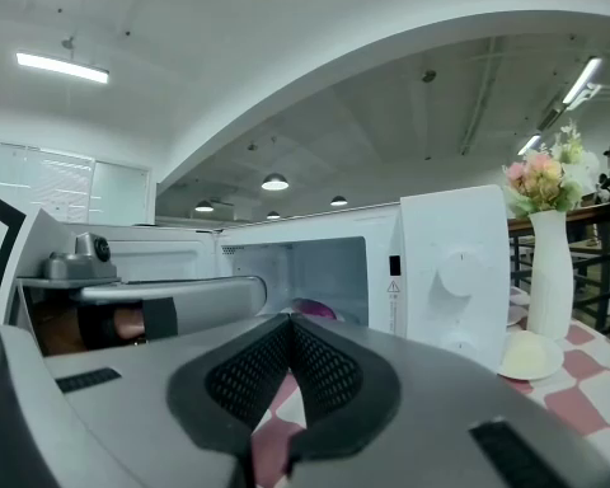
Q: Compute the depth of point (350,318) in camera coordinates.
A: I'd say 44.6 centimetres.
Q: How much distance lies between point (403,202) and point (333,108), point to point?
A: roughly 314.9 centimetres
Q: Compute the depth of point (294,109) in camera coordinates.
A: Close to 249.9 centimetres.
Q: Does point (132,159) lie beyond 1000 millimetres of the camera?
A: yes
